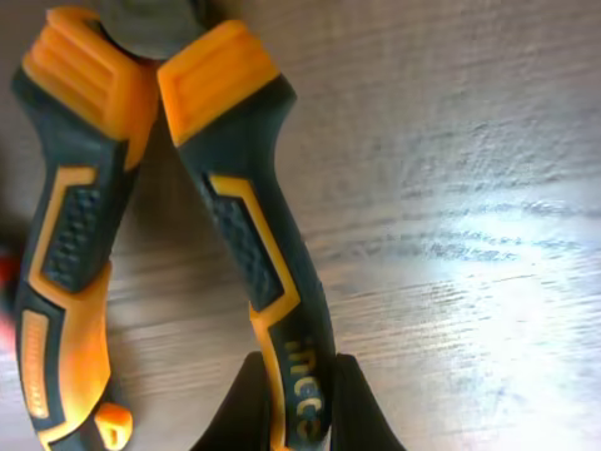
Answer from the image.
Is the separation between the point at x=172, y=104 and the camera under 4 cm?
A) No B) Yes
A
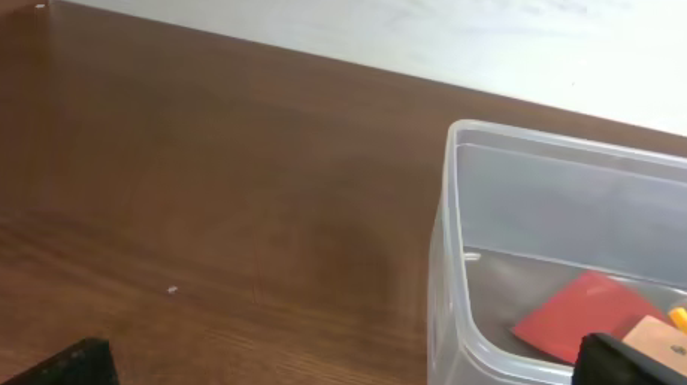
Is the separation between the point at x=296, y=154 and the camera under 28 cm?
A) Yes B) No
B
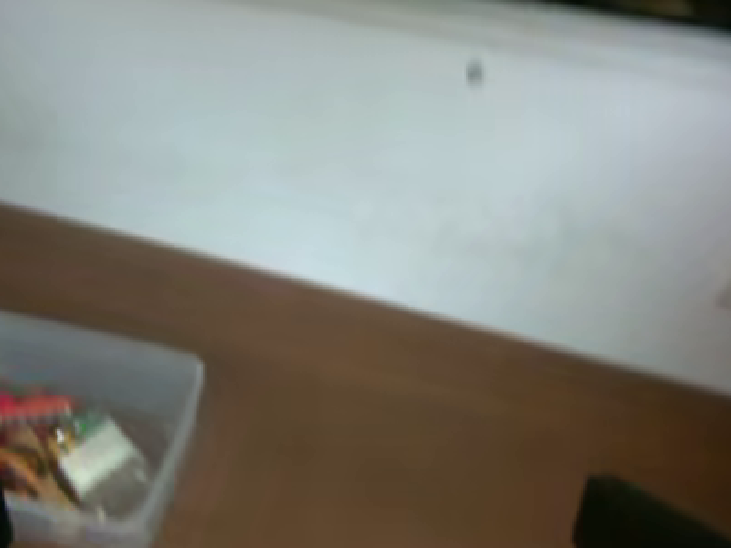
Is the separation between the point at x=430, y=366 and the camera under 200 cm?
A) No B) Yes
B
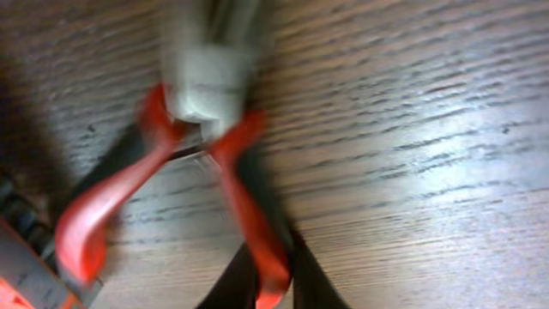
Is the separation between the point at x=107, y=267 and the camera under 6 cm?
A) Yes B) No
B
